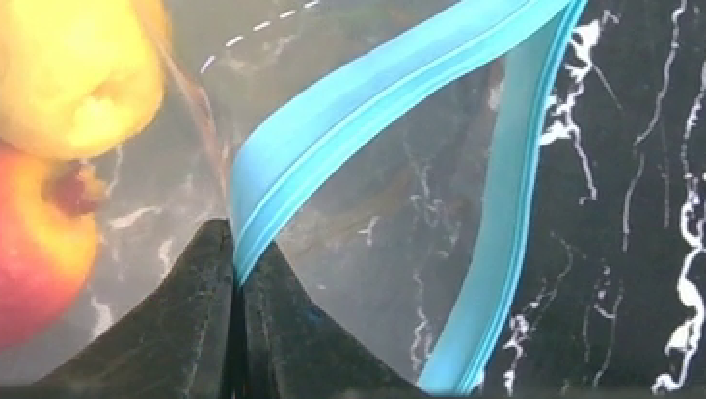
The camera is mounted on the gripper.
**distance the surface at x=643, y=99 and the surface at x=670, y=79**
Approx. 0.020 m

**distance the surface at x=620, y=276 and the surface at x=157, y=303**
Approx. 0.428 m

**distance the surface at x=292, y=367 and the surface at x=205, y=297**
Approx. 0.025 m

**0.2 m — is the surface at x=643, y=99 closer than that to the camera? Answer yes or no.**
No

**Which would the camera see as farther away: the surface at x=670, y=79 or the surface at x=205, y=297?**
The surface at x=670, y=79

